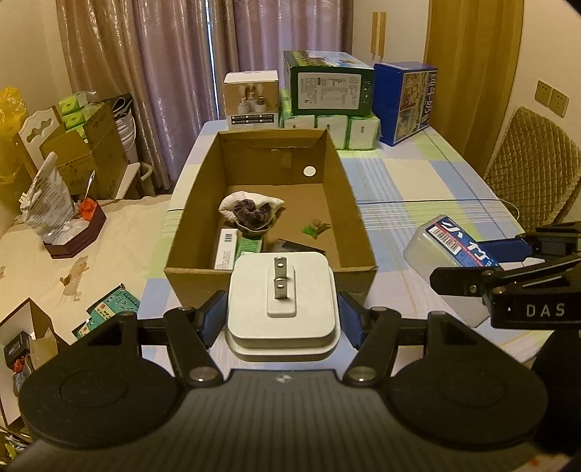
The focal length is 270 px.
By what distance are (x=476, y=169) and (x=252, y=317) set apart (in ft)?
4.443

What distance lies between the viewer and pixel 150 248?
81.2 cm

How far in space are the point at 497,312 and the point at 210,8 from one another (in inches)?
66.17

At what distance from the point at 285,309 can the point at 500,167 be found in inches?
48.26

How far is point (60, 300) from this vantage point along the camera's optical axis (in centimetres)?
65.0

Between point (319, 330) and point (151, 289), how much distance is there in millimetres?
350

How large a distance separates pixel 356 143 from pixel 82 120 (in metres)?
1.302

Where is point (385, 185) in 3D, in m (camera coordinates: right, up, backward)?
(0.231, 0.102, -0.577)

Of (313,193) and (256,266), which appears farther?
(313,193)

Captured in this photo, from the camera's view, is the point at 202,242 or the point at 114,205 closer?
the point at 202,242

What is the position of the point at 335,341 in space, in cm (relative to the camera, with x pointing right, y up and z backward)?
(2.6, -5.4, -12.3)

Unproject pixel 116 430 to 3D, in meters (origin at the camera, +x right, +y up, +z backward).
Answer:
(-0.034, -0.040, -0.035)

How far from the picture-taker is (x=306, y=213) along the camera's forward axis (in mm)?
508

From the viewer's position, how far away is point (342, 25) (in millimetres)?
1232

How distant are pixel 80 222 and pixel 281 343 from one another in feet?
3.456

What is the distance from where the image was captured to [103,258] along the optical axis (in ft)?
2.566

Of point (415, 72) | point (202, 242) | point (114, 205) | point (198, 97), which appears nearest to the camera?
point (202, 242)

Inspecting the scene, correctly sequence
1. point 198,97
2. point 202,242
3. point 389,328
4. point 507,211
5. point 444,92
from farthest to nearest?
point 198,97
point 444,92
point 507,211
point 202,242
point 389,328

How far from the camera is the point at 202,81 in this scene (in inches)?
56.39

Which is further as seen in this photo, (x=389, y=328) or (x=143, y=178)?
(x=143, y=178)

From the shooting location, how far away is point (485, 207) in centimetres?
51.9

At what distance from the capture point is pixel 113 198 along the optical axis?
3.594ft

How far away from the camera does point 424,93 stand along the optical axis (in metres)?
0.681
